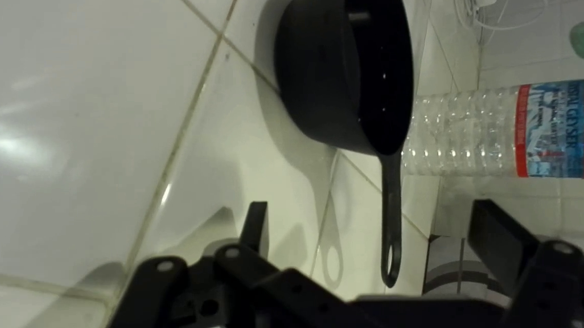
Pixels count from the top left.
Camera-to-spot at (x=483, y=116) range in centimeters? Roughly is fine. 26 centimetres
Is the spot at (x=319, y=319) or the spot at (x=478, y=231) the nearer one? the spot at (x=319, y=319)
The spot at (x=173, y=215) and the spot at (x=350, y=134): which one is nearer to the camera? the spot at (x=173, y=215)
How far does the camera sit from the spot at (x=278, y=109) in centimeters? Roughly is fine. 20 centimetres
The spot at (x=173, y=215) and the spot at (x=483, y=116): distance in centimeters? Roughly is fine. 22 centimetres
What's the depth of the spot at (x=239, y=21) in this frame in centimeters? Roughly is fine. 18 centimetres
